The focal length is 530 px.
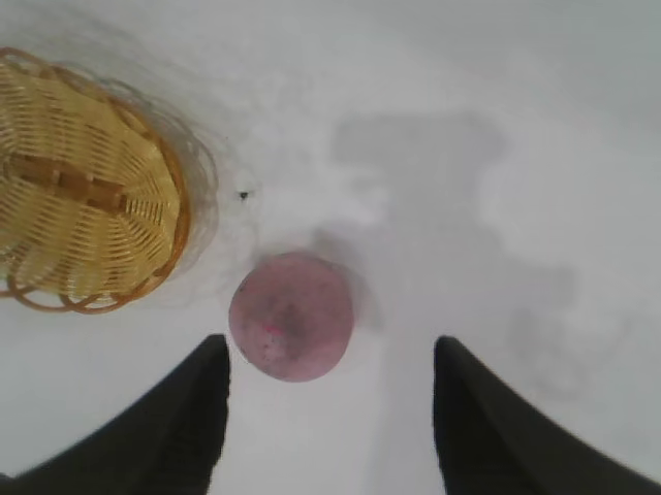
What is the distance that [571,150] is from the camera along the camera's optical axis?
0.840ft

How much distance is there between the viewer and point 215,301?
0.29 meters

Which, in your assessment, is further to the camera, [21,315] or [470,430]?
[21,315]

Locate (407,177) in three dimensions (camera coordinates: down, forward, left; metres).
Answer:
(-0.030, 0.267, -0.037)

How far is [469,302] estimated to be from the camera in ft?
0.88

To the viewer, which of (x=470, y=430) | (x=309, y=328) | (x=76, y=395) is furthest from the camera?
(x=76, y=395)

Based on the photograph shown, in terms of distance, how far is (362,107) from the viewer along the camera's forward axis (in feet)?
0.88

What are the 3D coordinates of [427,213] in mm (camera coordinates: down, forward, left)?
(-11, 267, -47)

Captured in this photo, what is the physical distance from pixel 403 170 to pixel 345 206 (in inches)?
1.37

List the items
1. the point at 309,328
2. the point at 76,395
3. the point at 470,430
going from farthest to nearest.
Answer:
1. the point at 76,395
2. the point at 309,328
3. the point at 470,430

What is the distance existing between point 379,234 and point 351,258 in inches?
0.76

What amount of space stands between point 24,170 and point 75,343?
102mm

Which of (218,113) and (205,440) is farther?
(218,113)

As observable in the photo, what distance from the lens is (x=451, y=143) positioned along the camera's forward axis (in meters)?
0.26

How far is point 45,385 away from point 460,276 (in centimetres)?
25.0

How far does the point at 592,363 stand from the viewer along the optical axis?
10.33 inches

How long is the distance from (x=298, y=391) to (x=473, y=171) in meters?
0.15

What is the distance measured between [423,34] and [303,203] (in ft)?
0.34

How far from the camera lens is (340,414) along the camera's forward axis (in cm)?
28.9

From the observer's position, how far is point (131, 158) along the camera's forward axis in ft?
0.90

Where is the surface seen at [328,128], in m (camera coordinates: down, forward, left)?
(-0.056, 0.272, 0.002)

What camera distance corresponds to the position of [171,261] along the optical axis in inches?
10.22
